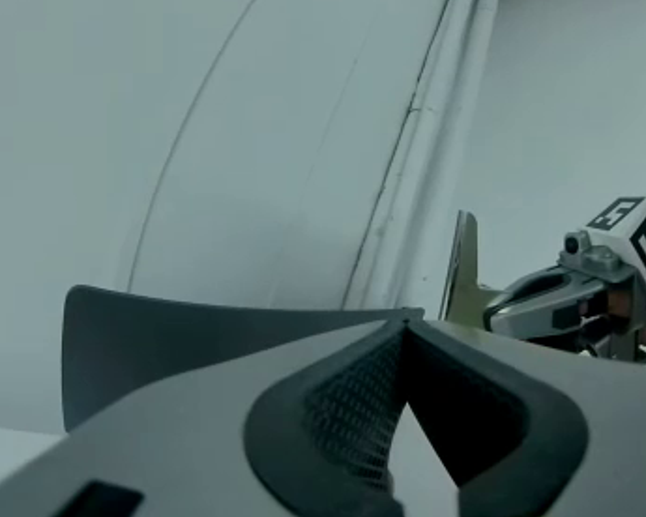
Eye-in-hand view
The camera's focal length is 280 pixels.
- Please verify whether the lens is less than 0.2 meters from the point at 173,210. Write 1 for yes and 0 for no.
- 0
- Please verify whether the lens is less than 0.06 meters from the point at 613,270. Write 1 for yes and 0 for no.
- 0
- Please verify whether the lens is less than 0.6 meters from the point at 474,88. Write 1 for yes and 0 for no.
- 0
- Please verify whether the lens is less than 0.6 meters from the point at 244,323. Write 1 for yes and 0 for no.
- 1
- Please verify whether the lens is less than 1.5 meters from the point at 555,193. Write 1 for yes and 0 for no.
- 1
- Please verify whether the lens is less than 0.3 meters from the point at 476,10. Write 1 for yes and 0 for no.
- 0
